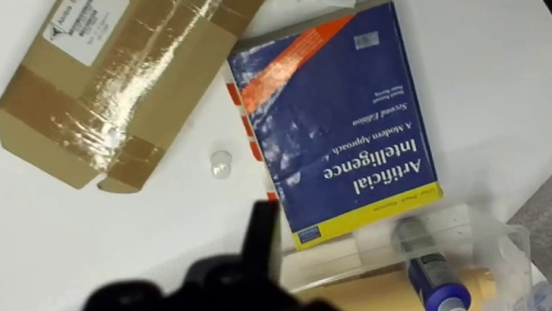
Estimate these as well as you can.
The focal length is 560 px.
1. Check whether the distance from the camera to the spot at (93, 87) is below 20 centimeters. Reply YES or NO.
NO
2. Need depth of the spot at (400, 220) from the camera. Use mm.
About 696 millimeters
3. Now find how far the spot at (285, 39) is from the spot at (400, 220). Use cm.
About 27.9 centimeters
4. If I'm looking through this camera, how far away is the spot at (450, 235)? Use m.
About 0.711 meters
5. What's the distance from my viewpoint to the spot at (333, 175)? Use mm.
About 622 millimeters
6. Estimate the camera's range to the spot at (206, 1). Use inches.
About 21.0 inches
